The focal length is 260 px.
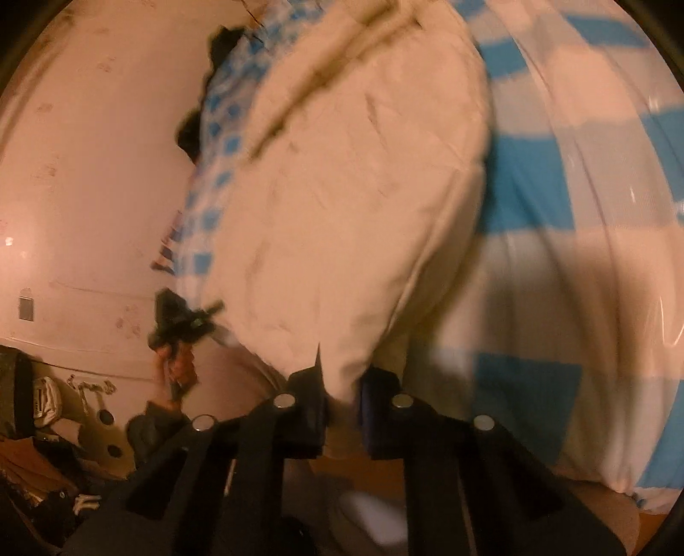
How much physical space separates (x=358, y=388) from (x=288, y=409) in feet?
0.10

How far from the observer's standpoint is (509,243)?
11.2 centimetres

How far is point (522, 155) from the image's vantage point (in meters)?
0.10

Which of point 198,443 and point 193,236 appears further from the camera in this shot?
point 193,236

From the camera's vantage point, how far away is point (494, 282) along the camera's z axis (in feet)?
0.38

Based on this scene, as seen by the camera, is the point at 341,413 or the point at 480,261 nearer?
the point at 341,413

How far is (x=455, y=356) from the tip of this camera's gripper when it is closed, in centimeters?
6.0

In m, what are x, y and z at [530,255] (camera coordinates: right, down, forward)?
(0.090, -0.014, 0.102)

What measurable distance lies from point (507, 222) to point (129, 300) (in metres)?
1.02

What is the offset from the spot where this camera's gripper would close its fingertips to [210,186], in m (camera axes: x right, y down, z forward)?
(-0.357, -0.303, 0.481)

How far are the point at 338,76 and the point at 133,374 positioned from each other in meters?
1.07

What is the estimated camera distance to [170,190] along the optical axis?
760 mm

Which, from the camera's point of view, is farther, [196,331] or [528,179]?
[196,331]

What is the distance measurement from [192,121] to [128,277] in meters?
0.58

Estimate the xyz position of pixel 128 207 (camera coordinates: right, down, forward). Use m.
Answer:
(-0.761, -0.279, 0.675)

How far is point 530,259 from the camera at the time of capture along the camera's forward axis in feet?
0.33

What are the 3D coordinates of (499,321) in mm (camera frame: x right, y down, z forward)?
(77, 18, 112)

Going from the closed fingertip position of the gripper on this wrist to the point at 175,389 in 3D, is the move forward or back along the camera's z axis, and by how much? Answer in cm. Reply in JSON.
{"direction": "forward", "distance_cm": 26.8}

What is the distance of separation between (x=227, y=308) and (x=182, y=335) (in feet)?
0.40

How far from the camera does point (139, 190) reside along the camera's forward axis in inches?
27.23

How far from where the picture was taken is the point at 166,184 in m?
0.75

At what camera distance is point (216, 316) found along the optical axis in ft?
1.48

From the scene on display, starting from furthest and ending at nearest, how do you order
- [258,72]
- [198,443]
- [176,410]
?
1. [258,72]
2. [176,410]
3. [198,443]

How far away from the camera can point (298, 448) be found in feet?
0.23

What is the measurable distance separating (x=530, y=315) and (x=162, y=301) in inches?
21.89

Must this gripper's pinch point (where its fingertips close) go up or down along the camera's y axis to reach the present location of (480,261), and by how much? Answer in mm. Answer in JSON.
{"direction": "up", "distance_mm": 49}

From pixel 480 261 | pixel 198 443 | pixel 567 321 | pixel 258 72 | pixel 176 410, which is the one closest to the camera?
pixel 198 443
